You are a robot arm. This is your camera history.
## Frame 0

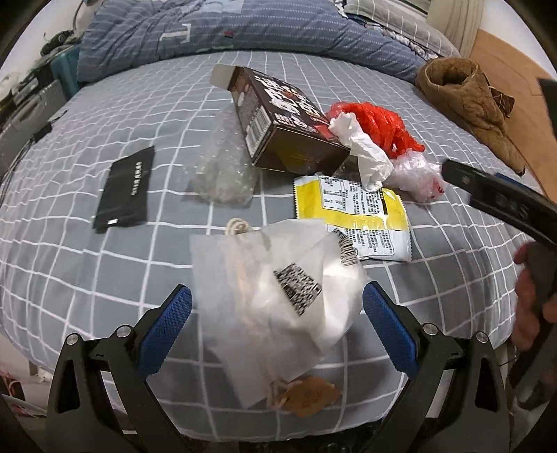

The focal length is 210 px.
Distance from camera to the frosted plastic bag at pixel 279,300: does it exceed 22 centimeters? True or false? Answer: False
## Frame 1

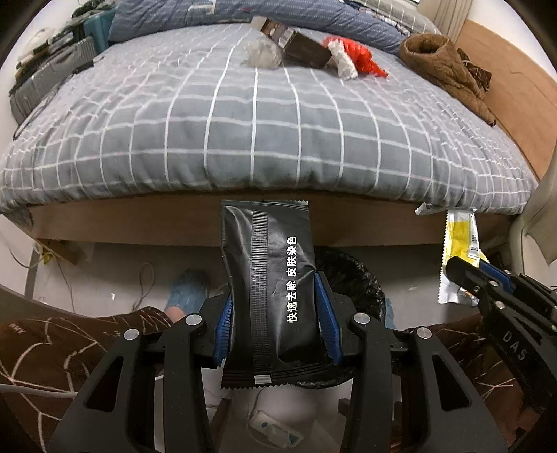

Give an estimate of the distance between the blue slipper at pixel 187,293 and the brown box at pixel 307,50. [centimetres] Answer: Approx. 61.3 centimeters
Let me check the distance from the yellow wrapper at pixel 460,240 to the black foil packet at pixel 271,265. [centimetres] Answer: Approx. 15.0 centimeters
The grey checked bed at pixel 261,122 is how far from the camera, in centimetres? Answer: Approx. 20.3 centimeters
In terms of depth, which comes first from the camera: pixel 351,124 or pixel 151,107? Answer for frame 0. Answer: Pixel 351,124
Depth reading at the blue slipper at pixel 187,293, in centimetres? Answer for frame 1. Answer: Approx. 52.5 centimeters
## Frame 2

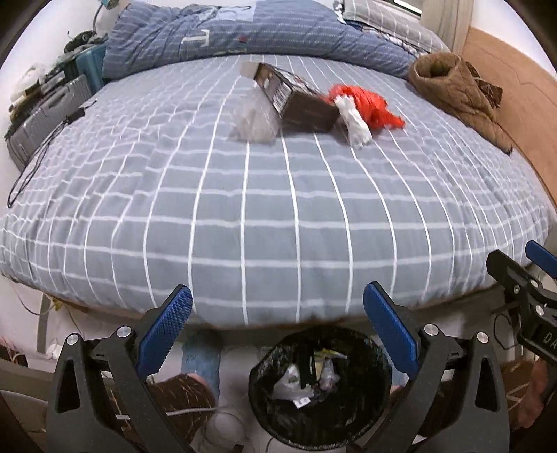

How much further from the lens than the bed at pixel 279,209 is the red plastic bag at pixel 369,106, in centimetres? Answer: Approx. 5.7 centimeters
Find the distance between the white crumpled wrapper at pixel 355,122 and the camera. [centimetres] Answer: Approx. 25.1 centimeters
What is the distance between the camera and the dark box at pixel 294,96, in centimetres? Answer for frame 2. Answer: Approx. 22.9 centimeters
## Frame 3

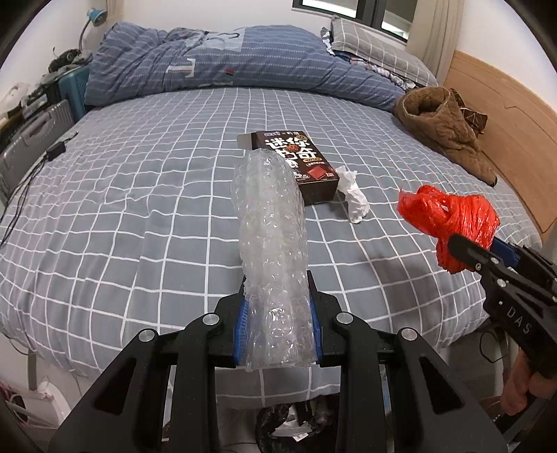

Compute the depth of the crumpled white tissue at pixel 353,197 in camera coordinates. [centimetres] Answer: Approx. 26.8 centimeters
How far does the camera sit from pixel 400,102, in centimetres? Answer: Approx. 62.3 centimeters
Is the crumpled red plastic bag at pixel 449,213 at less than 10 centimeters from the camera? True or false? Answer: False
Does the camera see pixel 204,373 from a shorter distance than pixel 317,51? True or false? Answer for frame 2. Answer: True
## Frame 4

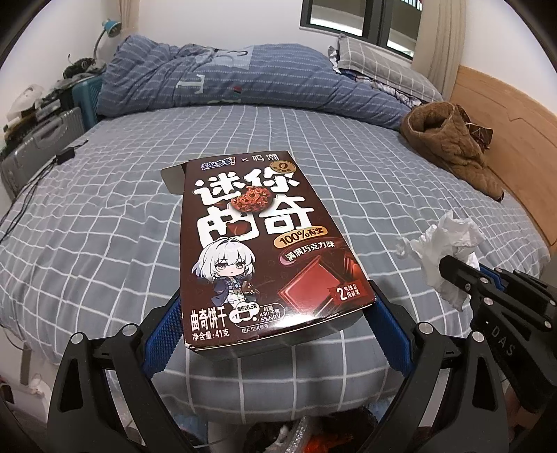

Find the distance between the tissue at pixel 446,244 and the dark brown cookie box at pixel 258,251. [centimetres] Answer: Approx. 14.0 centimeters
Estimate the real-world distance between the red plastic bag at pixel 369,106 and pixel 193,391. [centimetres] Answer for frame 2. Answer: Approx. 65.5 centimeters
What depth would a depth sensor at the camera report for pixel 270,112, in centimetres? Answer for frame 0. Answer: Approx. 14.8 centimeters
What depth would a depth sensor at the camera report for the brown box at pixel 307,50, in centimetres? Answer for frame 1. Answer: Approx. 26.4 centimeters
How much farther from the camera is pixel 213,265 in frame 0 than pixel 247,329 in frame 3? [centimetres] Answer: 3.2 centimeters
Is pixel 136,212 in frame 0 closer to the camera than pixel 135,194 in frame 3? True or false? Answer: True
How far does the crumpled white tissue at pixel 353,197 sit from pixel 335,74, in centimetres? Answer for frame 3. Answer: Approx. 74.1 centimeters
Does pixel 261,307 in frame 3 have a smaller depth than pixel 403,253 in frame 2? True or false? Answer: True
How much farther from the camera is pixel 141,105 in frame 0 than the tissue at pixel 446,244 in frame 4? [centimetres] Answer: 17.9 centimeters
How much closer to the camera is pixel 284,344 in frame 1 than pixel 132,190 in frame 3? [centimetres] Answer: 19.4 centimeters
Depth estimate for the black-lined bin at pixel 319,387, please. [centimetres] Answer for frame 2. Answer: Approx. 46.7 centimeters
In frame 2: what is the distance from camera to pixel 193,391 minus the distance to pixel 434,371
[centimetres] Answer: Approx. 32.2 centimeters
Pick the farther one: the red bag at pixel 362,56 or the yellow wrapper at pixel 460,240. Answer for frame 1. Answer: The red bag
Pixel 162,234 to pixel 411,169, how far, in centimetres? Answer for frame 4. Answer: Approx. 60.3 centimeters
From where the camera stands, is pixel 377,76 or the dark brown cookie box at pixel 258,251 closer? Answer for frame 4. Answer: The dark brown cookie box at pixel 258,251
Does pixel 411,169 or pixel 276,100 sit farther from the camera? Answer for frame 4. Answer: Pixel 276,100
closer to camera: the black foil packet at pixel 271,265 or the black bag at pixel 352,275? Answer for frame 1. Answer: The black foil packet
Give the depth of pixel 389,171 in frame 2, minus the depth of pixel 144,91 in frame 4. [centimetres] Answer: -39.1 centimeters
